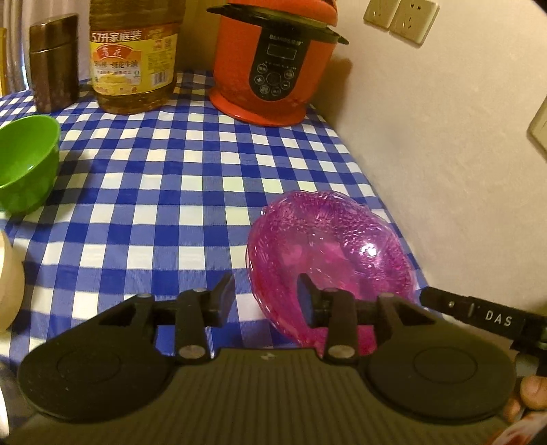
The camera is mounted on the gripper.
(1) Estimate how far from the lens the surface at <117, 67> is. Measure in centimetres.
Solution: 30.4
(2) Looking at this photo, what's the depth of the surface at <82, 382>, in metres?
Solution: 0.039
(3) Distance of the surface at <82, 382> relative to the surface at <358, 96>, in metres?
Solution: 0.538
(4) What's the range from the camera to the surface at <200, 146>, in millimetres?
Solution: 371
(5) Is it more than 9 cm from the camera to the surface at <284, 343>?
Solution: yes
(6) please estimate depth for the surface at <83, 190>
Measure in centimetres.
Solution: 26.5
